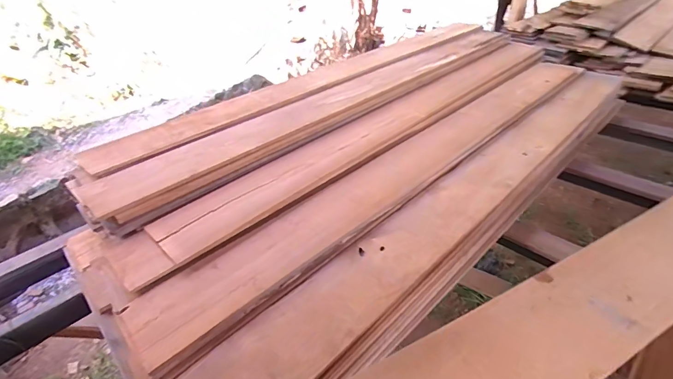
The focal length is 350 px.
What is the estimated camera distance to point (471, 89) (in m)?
1.627

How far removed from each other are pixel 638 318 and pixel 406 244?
468mm

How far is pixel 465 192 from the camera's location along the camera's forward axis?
1068 millimetres

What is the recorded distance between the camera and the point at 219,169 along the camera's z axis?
3.587 ft

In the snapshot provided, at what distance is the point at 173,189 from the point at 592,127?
1.765 metres

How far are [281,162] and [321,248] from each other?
1.230 ft

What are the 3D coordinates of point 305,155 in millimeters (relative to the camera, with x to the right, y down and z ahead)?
(-106, -117, 1195)

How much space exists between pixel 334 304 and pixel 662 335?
2.022 feet

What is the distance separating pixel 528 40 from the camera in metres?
2.328

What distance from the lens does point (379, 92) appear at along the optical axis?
1509 millimetres

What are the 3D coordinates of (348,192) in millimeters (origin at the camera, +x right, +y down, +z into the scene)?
(37, 8, 1072)

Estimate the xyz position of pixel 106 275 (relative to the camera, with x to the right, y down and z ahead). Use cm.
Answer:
(-57.2, 21.3, 87.3)

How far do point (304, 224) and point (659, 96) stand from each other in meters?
2.086

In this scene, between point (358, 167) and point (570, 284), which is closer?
point (570, 284)

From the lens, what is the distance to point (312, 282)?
822mm

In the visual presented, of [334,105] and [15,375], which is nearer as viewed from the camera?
[334,105]

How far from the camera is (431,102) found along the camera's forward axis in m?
1.524

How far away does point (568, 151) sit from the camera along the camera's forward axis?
54.43 inches

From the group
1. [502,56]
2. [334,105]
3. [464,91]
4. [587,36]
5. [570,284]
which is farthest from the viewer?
[587,36]

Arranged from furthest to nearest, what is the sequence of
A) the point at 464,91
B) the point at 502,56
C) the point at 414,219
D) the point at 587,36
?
the point at 587,36, the point at 502,56, the point at 464,91, the point at 414,219

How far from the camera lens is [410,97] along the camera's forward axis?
154.7 centimetres

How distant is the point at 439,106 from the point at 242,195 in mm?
931

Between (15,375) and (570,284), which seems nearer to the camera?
(570,284)
